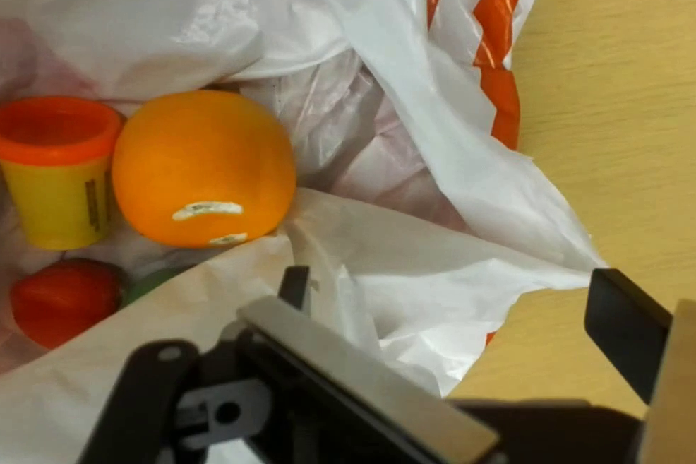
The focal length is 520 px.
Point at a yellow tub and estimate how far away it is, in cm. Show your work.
Position in the image: (58, 200)
Edges: (34, 246), (55, 97)
Size in the image = √((55 - 34)² + (246 - 97)²) = 150 px
True size ≈ 6.7 cm
Distance from the camera = focal length × true size / size in the image = 520 × 6.7 / 150 = 23.2 cm
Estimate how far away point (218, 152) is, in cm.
20.1
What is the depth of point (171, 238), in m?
0.216
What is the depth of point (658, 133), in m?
0.313
